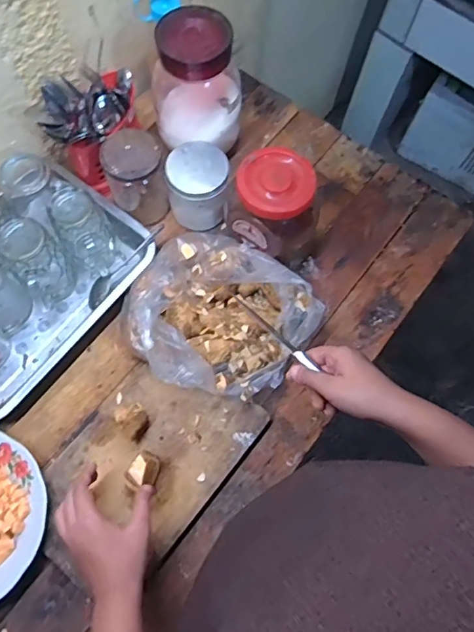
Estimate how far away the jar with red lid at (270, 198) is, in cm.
69.9
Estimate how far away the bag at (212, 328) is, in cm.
67.1
